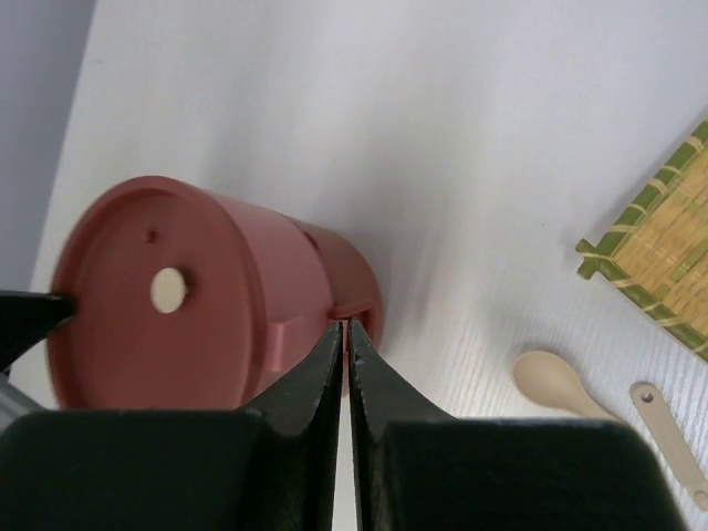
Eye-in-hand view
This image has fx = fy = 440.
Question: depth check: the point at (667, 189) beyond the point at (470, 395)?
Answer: No.

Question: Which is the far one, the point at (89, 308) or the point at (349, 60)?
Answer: The point at (349, 60).

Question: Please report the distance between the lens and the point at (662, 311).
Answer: 24 centimeters.

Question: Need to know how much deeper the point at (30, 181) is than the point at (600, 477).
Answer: 52 centimeters.

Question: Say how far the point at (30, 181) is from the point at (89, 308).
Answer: 44 centimeters.

